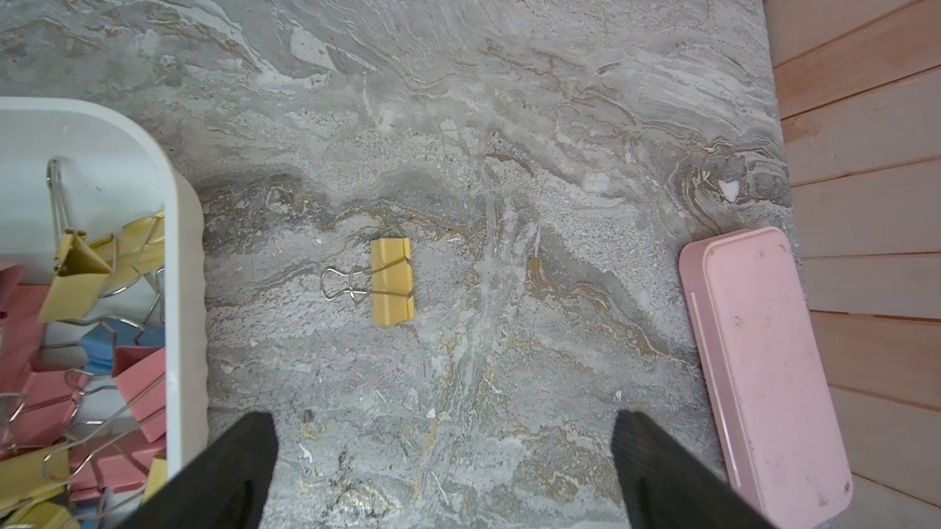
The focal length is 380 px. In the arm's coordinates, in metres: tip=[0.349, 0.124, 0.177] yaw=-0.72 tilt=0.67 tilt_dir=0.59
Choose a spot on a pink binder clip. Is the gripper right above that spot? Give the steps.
Pink binder clip: pixel (138, 362)
Going straight down, the gripper lands at: (400, 341)
Offset right in the image ~ -0.132 m
Offset up in the image ~ -0.003 m
Image right, in the arm's axes = (cos(yaw), sin(yaw)) = (cos(-0.72), sin(-0.72)) = (0.752, -0.659)
Image up, in the arm's axes = (-sin(yaw), cos(yaw)) = (0.659, 0.752)
Move = offset right * image right + offset up * image up = -0.132 * (0.752, -0.659) + (-0.003) * (0.659, 0.752) = (-0.101, 0.085) m
New position = tip + move = (0.349, 0.124) + (-0.101, 0.085) = (0.248, 0.209) m
Length of the move = sqrt((-0.101)**2 + 0.085**2) = 0.132 m
Lined up (within 0.02 m)? 0.132 >= 0.02, so no
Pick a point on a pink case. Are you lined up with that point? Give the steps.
Pink case: pixel (788, 468)
Going straight down, the gripper lands at: (400, 341)
Offset right in the image ~ 0.287 m
Offset up in the image ~ -0.085 m
Image right, in the arm's axes = (cos(yaw), sin(yaw)) = (cos(-0.72), sin(-0.72)) = (0.752, -0.659)
Image up, in the arm's axes = (-sin(yaw), cos(yaw)) = (0.659, 0.752)
Move = offset right * image right + offset up * image up = 0.287 * (0.752, -0.659) + (-0.085) * (0.659, 0.752) = (0.160, -0.253) m
New position = tip + move = (0.349, 0.124) + (0.160, -0.253) = (0.509, -0.129) m
Length of the move = sqrt(0.160**2 + (-0.253)**2) = 0.299 m
Lined up (within 0.02 m)? 0.299 >= 0.02, so no
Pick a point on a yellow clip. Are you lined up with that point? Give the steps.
Yellow clip: pixel (22, 487)
Going straight down, the gripper lands at: (400, 341)
Offset right in the image ~ -0.179 m
Offset up in the image ~ -0.056 m
Image right, in the arm's axes = (cos(yaw), sin(yaw)) = (cos(-0.72), sin(-0.72)) = (0.752, -0.659)
Image up, in the arm's axes = (-sin(yaw), cos(yaw)) = (0.659, 0.752)
Move = offset right * image right + offset up * image up = -0.179 * (0.752, -0.659) + (-0.056) * (0.659, 0.752) = (-0.172, 0.076) m
New position = tip + move = (0.349, 0.124) + (-0.172, 0.076) = (0.177, 0.200) m
Length of the move = sqrt((-0.172)**2 + 0.076**2) = 0.188 m
Lined up (within 0.02 m)? 0.188 >= 0.02, so no
